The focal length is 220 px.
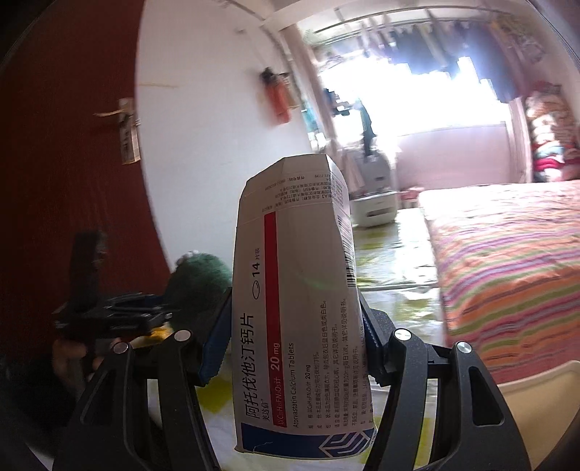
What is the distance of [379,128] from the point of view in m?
2.339

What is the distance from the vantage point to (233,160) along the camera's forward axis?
97.8 cm

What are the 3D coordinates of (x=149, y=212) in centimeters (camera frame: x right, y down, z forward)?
(-36.3, -6.6, 48.7)

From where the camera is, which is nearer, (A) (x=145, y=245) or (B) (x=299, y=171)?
(B) (x=299, y=171)

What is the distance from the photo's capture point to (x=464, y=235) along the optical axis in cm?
48.5

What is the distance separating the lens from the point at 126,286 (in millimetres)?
422

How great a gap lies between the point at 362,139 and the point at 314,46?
4.099ft

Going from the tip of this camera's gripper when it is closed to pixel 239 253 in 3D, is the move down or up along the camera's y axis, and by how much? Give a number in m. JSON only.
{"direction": "up", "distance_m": 0.029}

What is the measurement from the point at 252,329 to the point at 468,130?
9.911 ft

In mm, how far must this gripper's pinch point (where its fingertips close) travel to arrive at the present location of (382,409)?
165

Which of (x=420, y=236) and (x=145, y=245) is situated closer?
(x=145, y=245)

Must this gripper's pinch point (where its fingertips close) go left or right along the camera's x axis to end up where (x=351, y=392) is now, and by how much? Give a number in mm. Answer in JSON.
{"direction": "right", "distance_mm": 21}

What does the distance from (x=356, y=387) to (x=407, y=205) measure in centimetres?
238.3

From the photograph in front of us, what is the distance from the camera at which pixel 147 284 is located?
473 mm

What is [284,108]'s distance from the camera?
4.170 ft

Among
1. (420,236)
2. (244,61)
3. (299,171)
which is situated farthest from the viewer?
(244,61)

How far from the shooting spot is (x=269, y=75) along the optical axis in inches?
46.11

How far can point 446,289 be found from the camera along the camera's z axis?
357 mm

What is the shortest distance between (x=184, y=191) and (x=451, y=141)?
275.8 centimetres

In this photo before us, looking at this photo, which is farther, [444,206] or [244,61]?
[244,61]

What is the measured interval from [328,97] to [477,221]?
171.9 centimetres

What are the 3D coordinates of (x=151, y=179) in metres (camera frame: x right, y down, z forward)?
(-0.472, -0.198, 0.633)

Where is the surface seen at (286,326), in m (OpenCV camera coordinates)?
(-0.002, 0.034, 0.081)

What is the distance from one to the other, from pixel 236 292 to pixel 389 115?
9.469 ft

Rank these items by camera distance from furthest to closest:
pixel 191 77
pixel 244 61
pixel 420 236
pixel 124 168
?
pixel 244 61
pixel 191 77
pixel 420 236
pixel 124 168

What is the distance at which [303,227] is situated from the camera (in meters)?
0.090

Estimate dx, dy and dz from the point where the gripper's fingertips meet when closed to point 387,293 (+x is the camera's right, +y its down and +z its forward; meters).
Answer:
(0.175, 0.065, 0.243)
